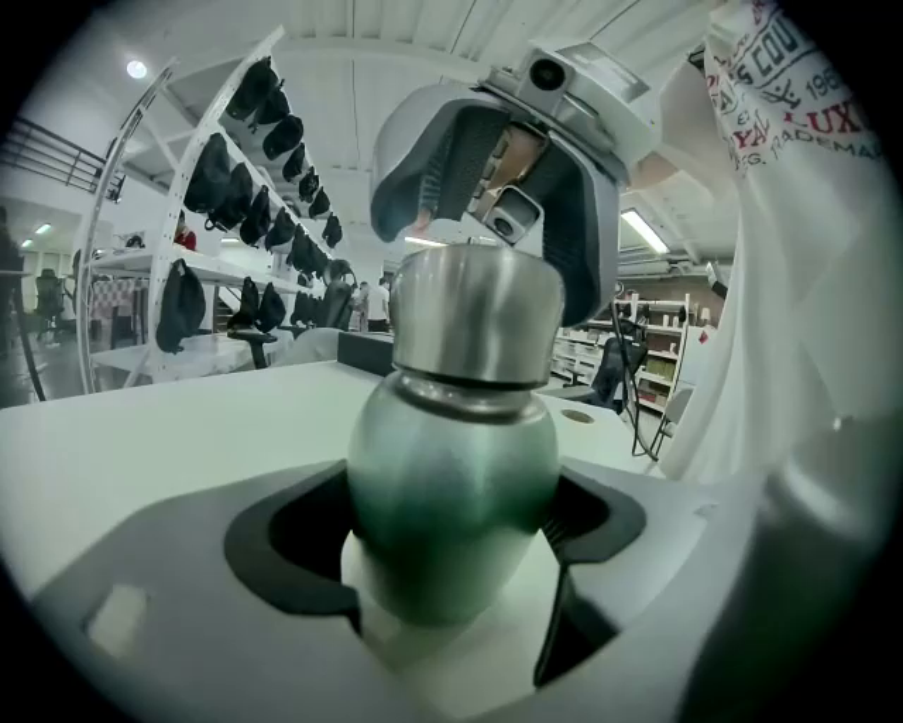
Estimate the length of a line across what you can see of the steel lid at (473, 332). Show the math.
Real size: about 4.0 cm
Edge pixels: (468, 381), (484, 245)
Size in the image = sqrt((484 - 468)^2 + (381 - 245)^2) = 137 px
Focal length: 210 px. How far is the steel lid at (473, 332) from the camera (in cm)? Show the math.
Distance from the camera = focal length * real size / size in the image = 210 * 4.0 / 137 = 6.1 cm
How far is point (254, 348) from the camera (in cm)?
75.7
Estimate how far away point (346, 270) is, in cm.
104.7
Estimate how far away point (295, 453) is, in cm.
14.9
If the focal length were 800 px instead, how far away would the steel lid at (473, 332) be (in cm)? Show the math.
Distance from the camera = focal length * real size / size in the image = 800 * 4.0 / 137 = 23.4 cm
